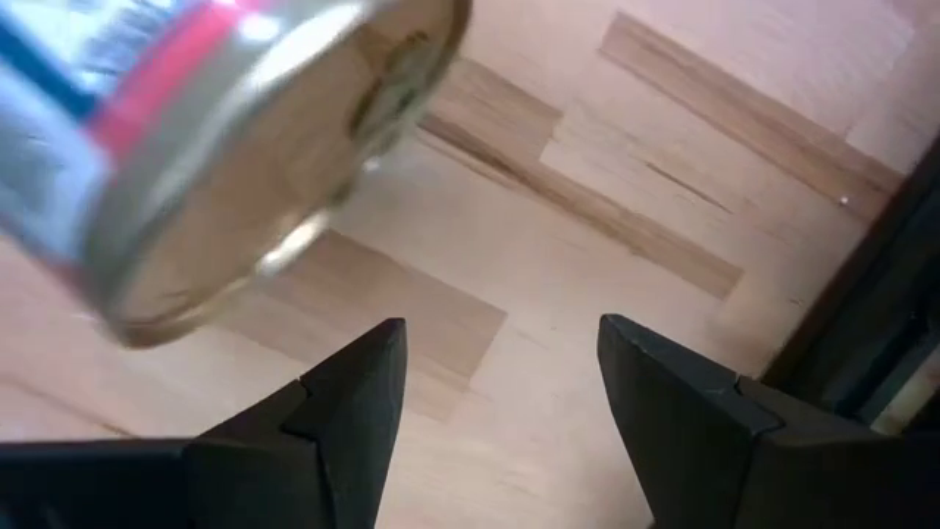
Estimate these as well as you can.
the blue-and-red labelled can separation from fingertips (inches)	3
